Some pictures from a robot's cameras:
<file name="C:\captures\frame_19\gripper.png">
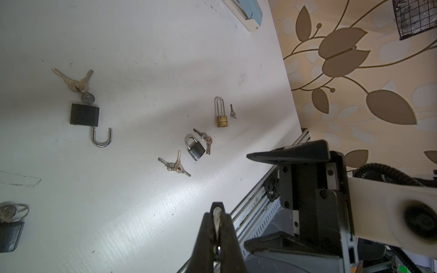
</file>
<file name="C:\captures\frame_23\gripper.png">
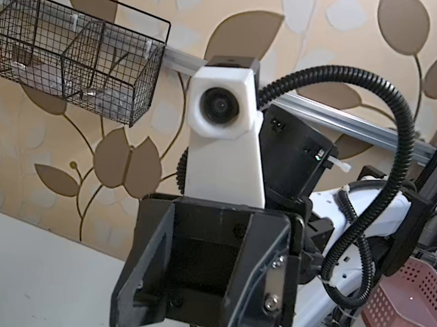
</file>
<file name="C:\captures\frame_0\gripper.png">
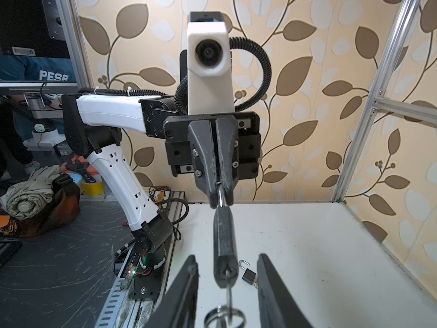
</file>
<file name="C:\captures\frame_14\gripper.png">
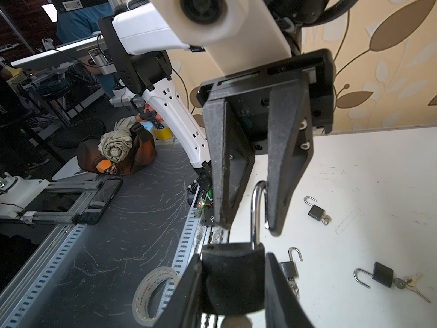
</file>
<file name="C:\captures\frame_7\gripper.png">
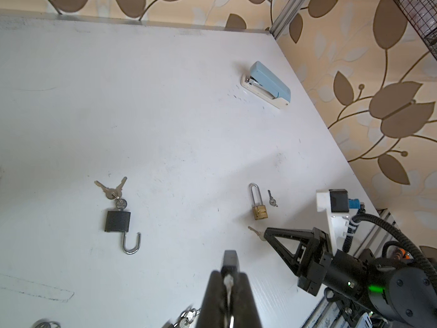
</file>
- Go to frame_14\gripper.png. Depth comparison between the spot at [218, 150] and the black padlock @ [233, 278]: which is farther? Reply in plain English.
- From the camera's viewpoint, the farther of the spot at [218, 150] and the black padlock @ [233, 278] is the spot at [218, 150].
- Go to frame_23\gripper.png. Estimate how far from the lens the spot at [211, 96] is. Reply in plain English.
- Relative to the camera, the spot at [211, 96] sits at a depth of 0.200 meters.
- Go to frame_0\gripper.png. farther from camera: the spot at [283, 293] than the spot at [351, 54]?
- no
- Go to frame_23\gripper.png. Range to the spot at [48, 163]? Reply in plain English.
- The spot at [48, 163] sits 0.790 meters from the camera.
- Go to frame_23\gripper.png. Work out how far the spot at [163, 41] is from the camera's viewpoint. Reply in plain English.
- The camera is separated from the spot at [163, 41] by 0.670 meters.
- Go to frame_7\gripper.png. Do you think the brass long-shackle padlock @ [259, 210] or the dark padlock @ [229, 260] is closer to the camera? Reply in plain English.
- Out of the brass long-shackle padlock @ [259, 210] and the dark padlock @ [229, 260], closest to the camera is the dark padlock.
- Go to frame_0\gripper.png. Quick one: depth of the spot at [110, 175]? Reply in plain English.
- The spot at [110, 175] appears at a camera distance of 0.429 meters.
